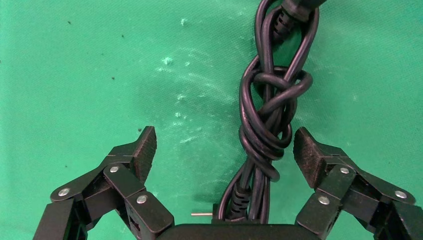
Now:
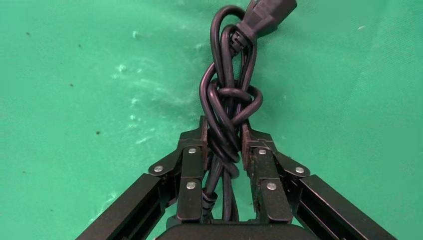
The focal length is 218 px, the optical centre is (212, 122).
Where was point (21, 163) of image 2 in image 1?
[64, 157]
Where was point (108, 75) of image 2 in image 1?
[153, 68]
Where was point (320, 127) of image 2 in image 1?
[395, 134]
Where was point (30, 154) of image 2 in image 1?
[72, 149]
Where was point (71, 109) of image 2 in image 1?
[113, 104]
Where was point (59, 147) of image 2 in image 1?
[100, 143]
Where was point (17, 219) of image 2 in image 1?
hidden
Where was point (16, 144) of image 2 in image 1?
[59, 138]
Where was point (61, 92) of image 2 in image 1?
[102, 86]
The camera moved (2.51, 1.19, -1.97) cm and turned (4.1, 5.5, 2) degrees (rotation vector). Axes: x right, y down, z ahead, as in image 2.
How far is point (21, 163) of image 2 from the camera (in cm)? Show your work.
In image 1: (64, 157)
Lens distortion: small
Corrected for the turn = (64, 157) rotated by (-4.1, -5.5, -2) degrees = (30, 183)
Disparity in y = 183 - 163 = 20 px
Pixels from centre = 183 - 122 = 61 px
Depth = (focal length * move down - pixels from centre * move ahead) / disparity = (218 * 1.19 - 61 * (-1.97)) / 20 = (259.42 - (-120.17)) / 20 = 379.59 / 20 = 19.0 cm
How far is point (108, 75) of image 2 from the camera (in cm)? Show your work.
In image 1: (153, 68)
Lens distortion: small
Corrected for the turn = (153, 68) rotated by (-4.1, -5.5, -2) degrees = (129, 85)
Disparity in x = 129 - 108 = 21 px
Pixels from centre = 129 - 212 = -83 px
Depth = (focal length * move right - pixels from centre * move ahead) / disparity = (218 * 2.51 - (-83) * (-1.97)) / 21 = (547.18 - 163.51) / 21 = 383.67 / 21 = 18.3 cm
